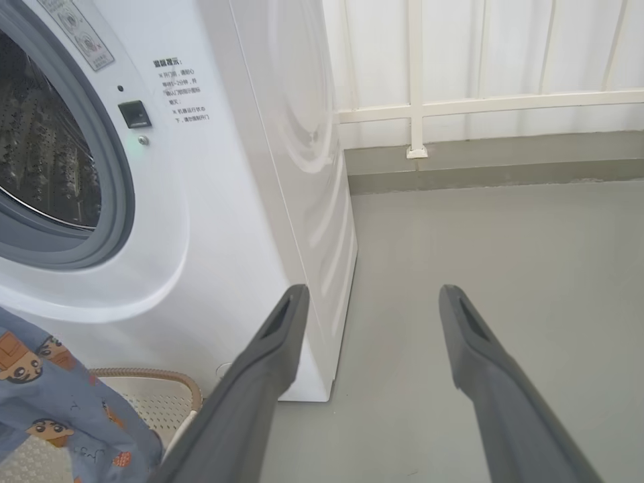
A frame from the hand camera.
I'd like to know which is nearer the camera: the white railing seen at (537, 100) or the basket seen at (156, 382).
1. the basket 2. the white railing
=> 1
Distance of the spot at (471, 210) from the lens?
1. 902 millimeters 2. 1780 millimeters
=> 1
Depth check: is the spot at (78, 63) in front of the spot at (366, 416) from the camera's point of view?
1. No 2. Yes
=> 2
Which is the more distant of the spot at (381, 257) and the spot at (200, 236)?
1. the spot at (381, 257) 2. the spot at (200, 236)
=> 1
Which object, the spot at (72, 86) or the spot at (503, 171), has more distance to the camera?
1. the spot at (503, 171) 2. the spot at (72, 86)
=> 1
Length of the straight line joining the basket seen at (156, 382) and the white railing seen at (537, 100)?
1. 2426 millimeters 2. 1161 millimeters 3. 5071 millimeters 4. 555 millimeters
=> 2
Please determine how far apart the spot at (72, 86) and the spot at (471, 210) are.
1. 459 millimeters 2. 883 millimeters
=> 2
How far do you reckon the spot at (381, 257) is from the spot at (78, 63)?
1. 265 millimeters 2. 649 millimeters 3. 415 millimeters
=> 2
